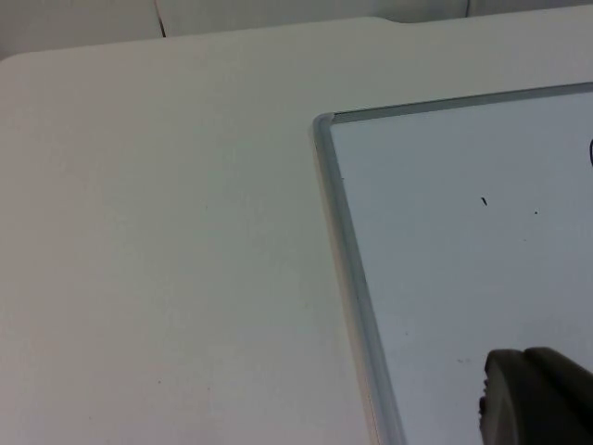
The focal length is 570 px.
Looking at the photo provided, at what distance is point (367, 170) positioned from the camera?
0.55 m

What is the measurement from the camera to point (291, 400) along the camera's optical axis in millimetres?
403

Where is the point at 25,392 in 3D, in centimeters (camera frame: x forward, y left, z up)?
(41.4, 19.8, -11.6)

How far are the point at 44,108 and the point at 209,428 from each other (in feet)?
1.41

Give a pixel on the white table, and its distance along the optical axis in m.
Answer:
[168, 240], 0.505 m

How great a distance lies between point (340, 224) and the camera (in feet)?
1.67

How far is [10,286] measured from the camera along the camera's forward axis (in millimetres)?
477

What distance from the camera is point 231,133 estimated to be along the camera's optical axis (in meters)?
0.60

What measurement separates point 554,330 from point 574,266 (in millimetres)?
67

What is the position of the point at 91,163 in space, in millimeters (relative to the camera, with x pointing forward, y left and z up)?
(575, 210, 69)

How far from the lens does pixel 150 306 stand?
1.507ft

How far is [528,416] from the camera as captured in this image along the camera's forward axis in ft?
0.29

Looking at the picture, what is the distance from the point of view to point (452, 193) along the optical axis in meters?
0.53

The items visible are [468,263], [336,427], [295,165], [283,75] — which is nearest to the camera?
[336,427]

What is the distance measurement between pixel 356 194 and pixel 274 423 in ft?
0.75

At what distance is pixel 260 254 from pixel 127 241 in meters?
0.12

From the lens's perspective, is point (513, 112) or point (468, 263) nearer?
point (468, 263)

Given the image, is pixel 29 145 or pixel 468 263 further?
pixel 29 145
